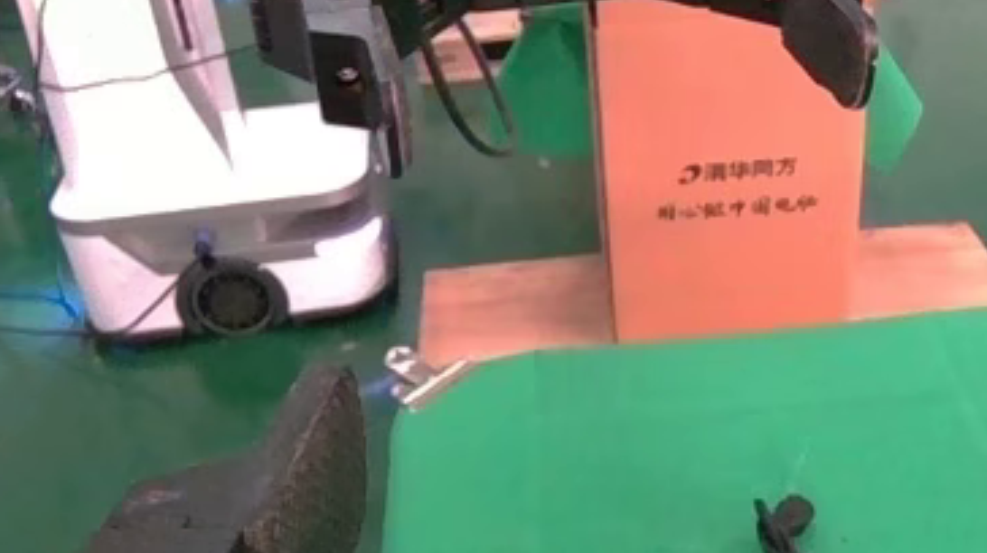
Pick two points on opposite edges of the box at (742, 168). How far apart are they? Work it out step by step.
True size ≈ 21.4 cm
Endpoints: (600, 168), (863, 168)
Size in the image = 863 - 600 = 263 px
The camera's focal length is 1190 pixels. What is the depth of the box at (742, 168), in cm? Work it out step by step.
Depth = focal length · true size / size in the image = 1190 · 21.4 / 263 = 96.8 cm
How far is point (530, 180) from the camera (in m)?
1.340
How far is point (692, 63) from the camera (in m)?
0.893
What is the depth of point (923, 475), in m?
0.843
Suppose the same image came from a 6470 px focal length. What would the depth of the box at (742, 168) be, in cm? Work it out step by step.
Depth = focal length · true size / size in the image = 6470 · 21.4 / 263 = 526.5 cm
